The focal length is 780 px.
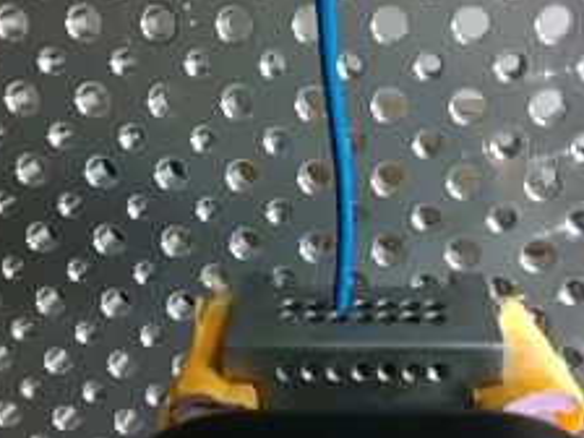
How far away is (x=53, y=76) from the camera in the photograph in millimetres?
216

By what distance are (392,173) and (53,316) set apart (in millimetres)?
111

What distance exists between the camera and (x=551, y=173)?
7.81 inches

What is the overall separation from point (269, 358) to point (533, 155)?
113 mm

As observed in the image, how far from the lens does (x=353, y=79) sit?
0.201m

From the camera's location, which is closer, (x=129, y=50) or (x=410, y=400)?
(x=410, y=400)

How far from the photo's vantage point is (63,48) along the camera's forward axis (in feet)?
0.700

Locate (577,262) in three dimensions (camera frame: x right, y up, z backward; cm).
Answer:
(7.6, -1.1, -20.4)

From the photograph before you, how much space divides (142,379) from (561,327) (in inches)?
4.91

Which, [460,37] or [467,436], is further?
[460,37]

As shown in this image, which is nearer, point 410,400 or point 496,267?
point 410,400

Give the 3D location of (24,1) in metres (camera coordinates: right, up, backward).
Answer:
(-0.069, 0.057, -0.211)

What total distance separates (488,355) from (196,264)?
0.419 ft

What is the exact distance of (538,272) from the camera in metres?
0.207

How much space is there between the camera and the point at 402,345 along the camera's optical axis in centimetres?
11.3

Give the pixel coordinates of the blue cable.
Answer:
(337,123)

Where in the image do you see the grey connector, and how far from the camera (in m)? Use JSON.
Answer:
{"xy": [363, 329], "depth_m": 0.116}

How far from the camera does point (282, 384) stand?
11.4 cm

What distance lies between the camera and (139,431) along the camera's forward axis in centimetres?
24.9
